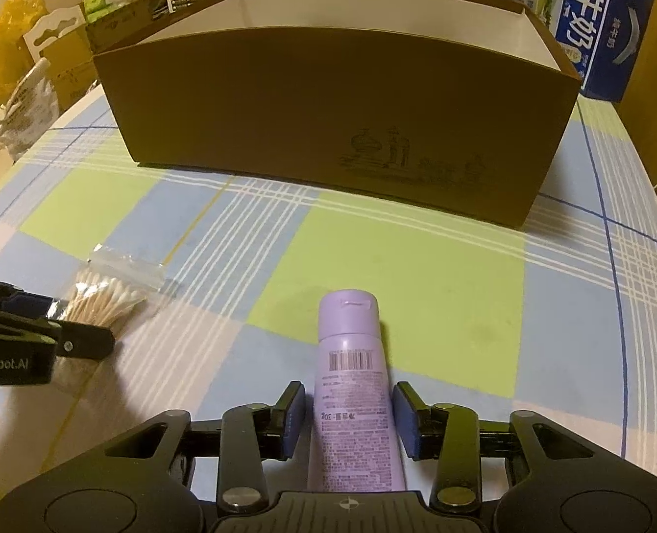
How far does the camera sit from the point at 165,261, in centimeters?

22.7

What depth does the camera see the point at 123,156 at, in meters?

0.322

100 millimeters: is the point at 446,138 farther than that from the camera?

Yes

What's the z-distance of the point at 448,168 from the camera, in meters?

0.212

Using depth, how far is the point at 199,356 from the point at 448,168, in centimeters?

18.1

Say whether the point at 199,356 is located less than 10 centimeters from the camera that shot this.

No

